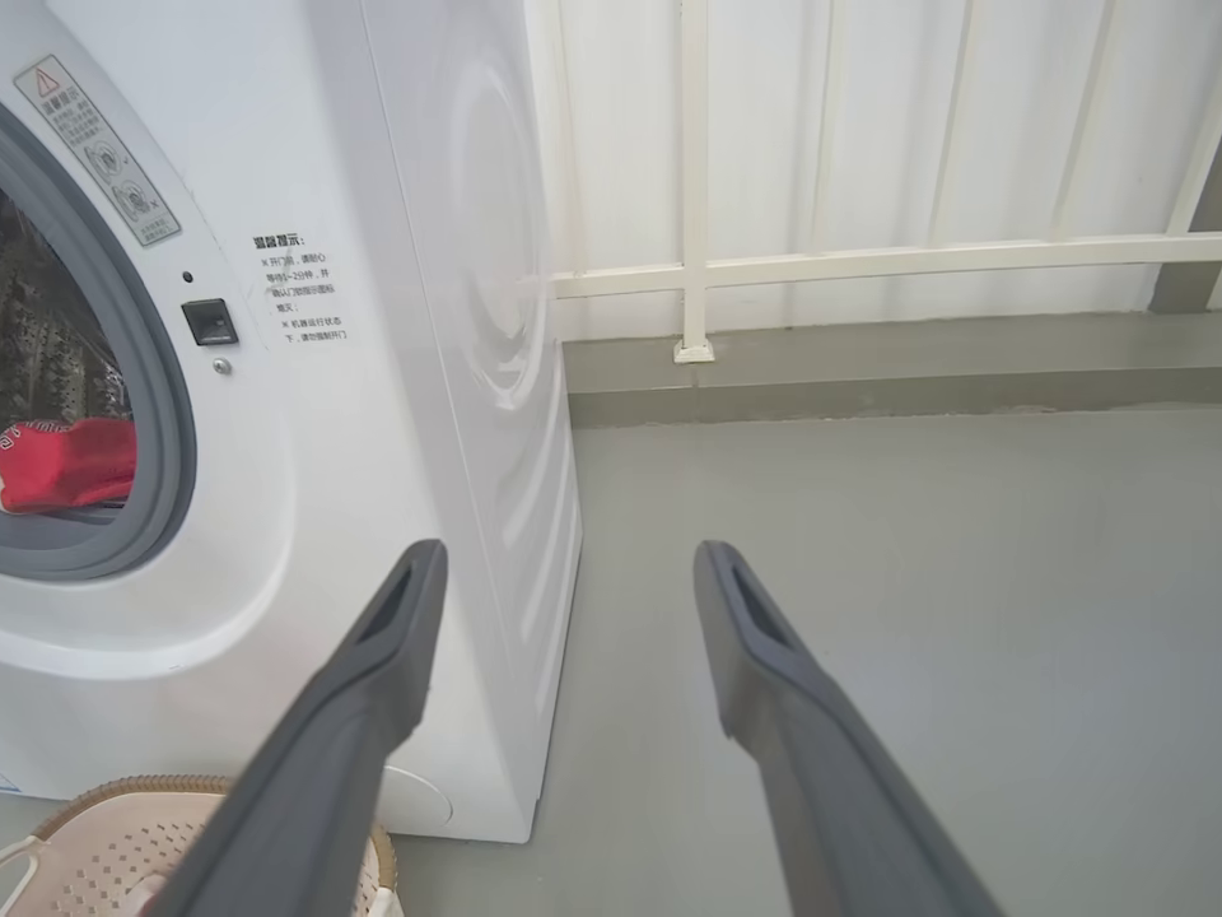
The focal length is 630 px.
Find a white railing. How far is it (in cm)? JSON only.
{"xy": [1170, 246], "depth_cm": 93.0}
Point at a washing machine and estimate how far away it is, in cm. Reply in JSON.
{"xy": [158, 214], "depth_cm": 26.8}
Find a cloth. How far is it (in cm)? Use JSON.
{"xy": [61, 466], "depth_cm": 43.9}
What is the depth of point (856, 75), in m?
0.898
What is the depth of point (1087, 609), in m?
0.628
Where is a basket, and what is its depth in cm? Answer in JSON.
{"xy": [107, 848], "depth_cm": 45.0}
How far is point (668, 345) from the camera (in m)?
1.136
